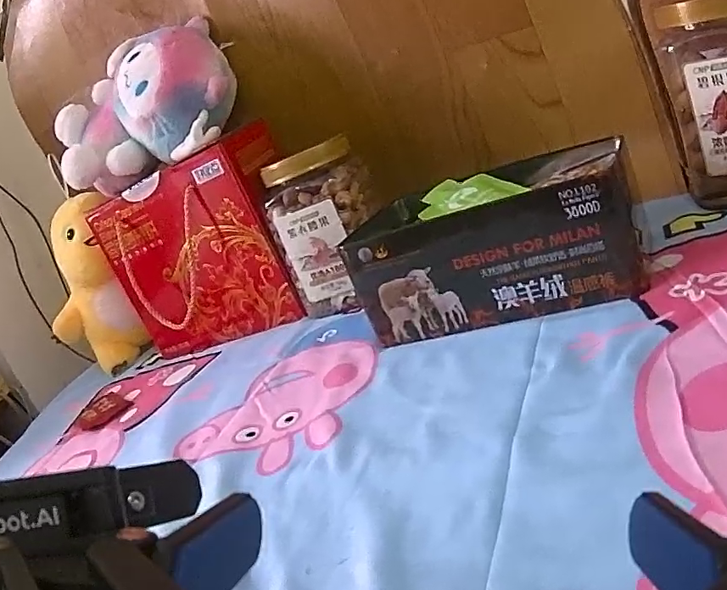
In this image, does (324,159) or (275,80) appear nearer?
(324,159)

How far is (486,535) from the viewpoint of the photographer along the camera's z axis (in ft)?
0.809

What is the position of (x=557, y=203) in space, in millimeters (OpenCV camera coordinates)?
(115, -56, 364)

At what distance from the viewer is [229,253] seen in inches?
24.18

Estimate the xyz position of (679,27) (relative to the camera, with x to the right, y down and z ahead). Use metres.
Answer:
(0.245, -0.222, 0.429)

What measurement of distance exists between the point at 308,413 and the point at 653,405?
0.231 meters

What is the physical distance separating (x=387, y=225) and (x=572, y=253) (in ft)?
0.567

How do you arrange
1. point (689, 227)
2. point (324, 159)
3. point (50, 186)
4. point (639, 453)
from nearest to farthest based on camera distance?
point (639, 453)
point (689, 227)
point (324, 159)
point (50, 186)

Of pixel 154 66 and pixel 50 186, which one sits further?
pixel 50 186

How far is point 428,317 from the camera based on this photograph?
0.435 m

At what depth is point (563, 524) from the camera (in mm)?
231

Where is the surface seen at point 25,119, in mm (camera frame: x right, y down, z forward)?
(-488, -256, 790)

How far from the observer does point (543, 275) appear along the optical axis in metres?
0.387

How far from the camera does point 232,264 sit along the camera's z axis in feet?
2.029

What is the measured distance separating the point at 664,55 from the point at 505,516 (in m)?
0.395

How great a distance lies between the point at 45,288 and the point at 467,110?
2.300ft

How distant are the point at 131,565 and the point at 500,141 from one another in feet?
1.961

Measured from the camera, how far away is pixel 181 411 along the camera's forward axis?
1.706 feet

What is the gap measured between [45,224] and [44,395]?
0.853ft

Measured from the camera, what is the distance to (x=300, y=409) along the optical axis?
0.428 metres

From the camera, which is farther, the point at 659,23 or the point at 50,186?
the point at 50,186

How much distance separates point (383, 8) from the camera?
1.941 feet

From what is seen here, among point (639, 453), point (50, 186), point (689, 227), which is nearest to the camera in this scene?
point (639, 453)
